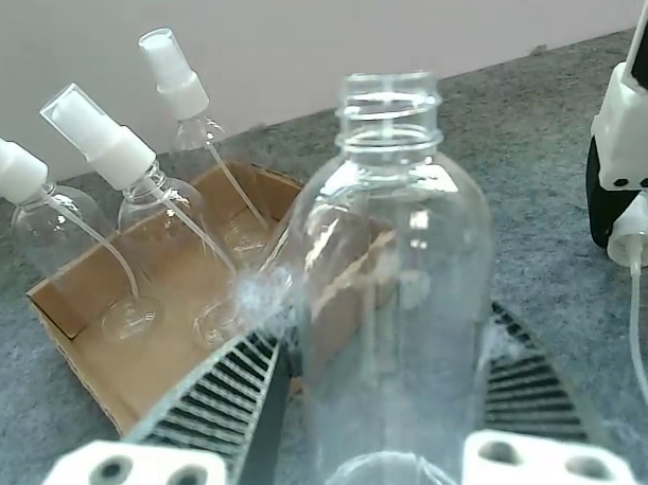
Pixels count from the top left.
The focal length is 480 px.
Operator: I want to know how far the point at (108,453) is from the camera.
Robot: 7.7 centimetres
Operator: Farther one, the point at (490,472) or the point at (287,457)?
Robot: the point at (287,457)
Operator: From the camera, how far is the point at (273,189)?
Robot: 31.4 centimetres
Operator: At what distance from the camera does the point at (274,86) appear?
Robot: 42.9 centimetres
